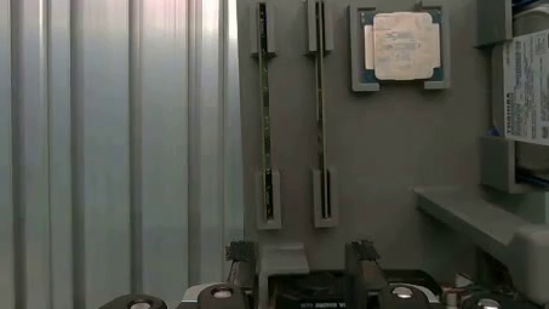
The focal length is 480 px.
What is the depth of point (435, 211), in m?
0.292
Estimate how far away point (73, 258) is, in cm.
32.6
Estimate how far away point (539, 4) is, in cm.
26.2
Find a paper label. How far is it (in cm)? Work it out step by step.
Location: (543, 81)
Opposite edges: (541, 31), (544, 144)
Apparent span = sqrt((544 - 541)^2 + (144 - 31)^2) = 113 px
Physical span ≈ 6.1 cm
Depth = focal length * physical span / apparent span = 480 * 6.1 / 113 = 25.9 cm
